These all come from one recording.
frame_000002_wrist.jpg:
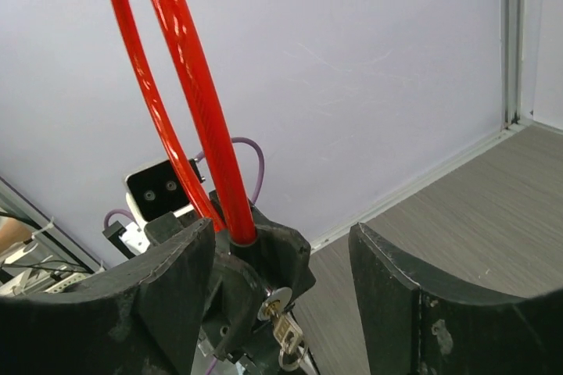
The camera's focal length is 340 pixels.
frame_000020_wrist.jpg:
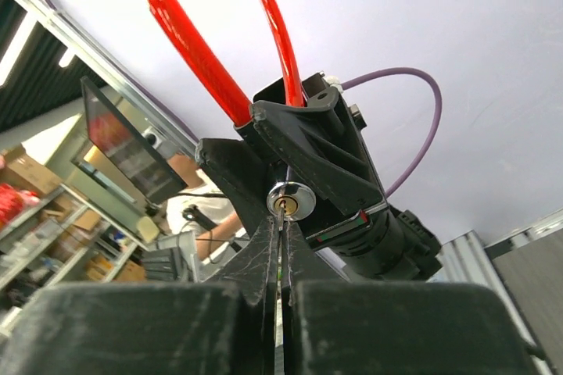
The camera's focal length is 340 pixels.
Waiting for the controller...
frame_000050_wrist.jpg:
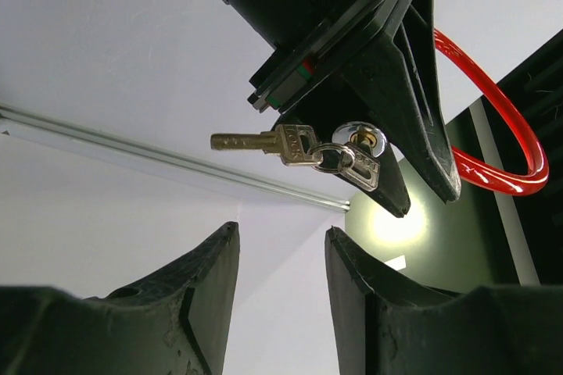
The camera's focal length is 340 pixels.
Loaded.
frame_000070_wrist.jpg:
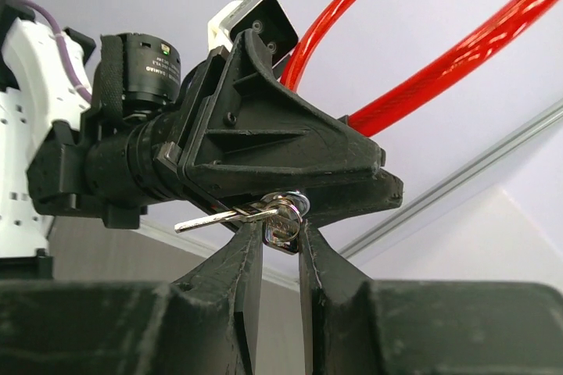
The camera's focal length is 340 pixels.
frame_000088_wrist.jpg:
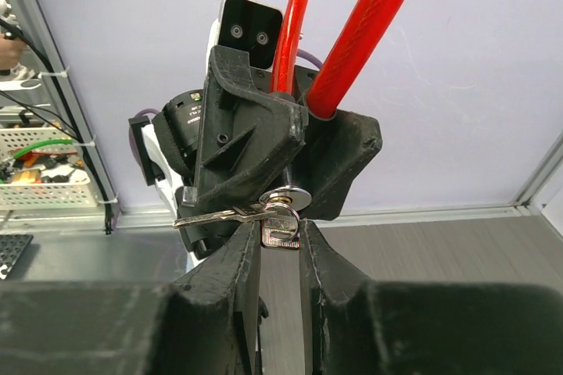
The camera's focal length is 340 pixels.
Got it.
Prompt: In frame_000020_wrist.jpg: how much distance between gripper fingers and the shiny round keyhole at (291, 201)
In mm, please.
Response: 15 mm.

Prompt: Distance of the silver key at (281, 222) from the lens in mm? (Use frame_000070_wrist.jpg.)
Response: 143 mm.

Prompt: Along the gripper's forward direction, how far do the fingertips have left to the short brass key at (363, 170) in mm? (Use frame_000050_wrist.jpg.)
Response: 24 mm.

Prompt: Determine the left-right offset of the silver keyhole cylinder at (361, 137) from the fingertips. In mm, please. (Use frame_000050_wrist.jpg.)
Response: 35 mm to the right.

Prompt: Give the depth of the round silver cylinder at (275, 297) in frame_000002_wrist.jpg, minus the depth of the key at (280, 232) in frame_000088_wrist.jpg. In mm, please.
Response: 36 mm.

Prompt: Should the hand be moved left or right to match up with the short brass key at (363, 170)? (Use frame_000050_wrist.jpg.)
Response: Right.

